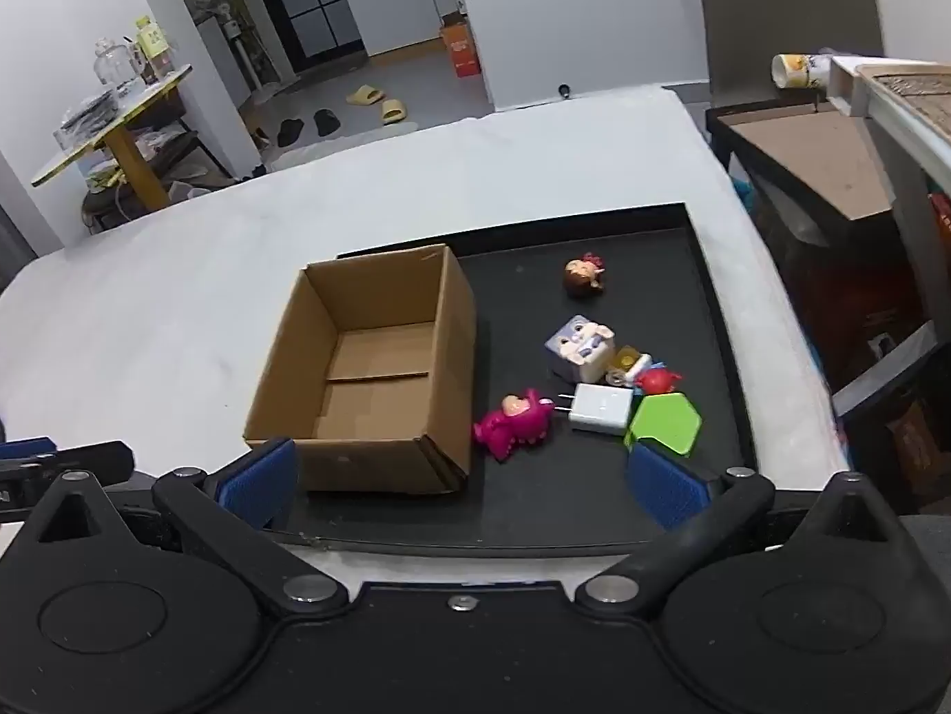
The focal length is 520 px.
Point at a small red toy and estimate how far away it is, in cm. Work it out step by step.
Position in the image: (518, 420)
Edges: (489, 449), (546, 398)
Size in the image = sqrt((546 - 489)**2 + (449 - 398)**2) = 76 px
Actual size ~ 5.9 cm
Distance = focal length * actual size / size in the image = 520 * 5.9 / 76 = 40.4 cm
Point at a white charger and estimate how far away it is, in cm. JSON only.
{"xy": [598, 408], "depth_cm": 38.5}
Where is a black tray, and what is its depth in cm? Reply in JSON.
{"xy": [560, 498], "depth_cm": 36.6}
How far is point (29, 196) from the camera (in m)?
1.295
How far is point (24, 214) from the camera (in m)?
1.350
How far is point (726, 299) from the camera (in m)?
0.432
